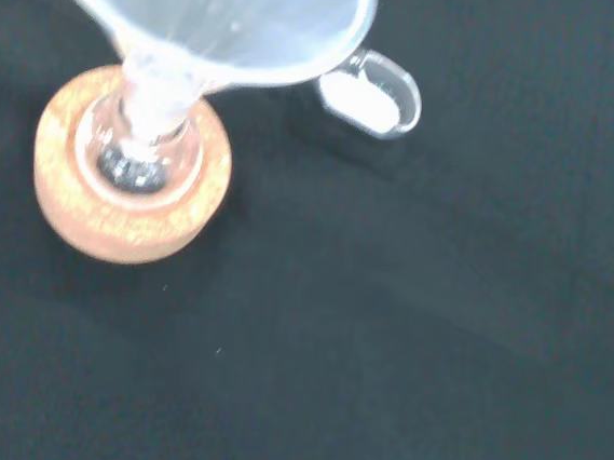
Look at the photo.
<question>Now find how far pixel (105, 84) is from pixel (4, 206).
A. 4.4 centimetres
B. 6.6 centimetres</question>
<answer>B. 6.6 centimetres</answer>
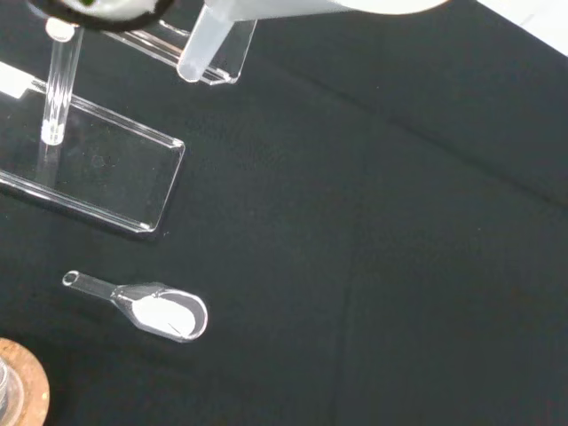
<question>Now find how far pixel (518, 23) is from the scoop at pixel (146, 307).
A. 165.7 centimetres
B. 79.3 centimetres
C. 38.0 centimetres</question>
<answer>B. 79.3 centimetres</answer>
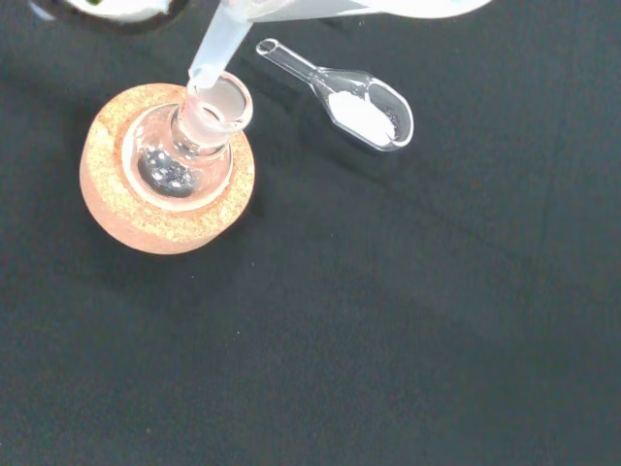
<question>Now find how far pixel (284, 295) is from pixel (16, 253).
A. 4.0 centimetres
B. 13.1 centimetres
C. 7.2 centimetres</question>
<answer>B. 13.1 centimetres</answer>
